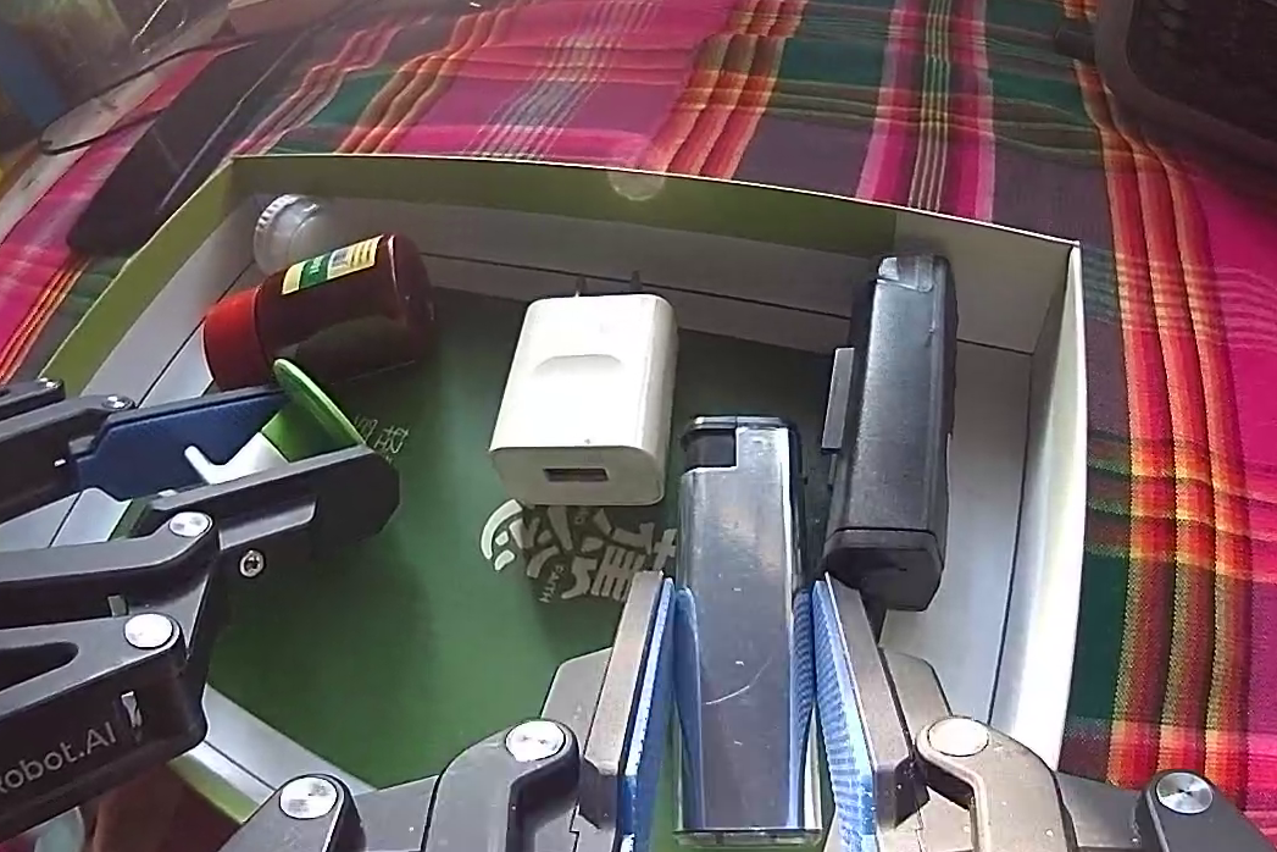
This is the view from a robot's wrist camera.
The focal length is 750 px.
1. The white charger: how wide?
approx. 3.3cm
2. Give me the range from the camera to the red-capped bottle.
approx. 15.2cm
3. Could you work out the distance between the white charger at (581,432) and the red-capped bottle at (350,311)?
approx. 6.6cm
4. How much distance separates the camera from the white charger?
approx. 13.4cm
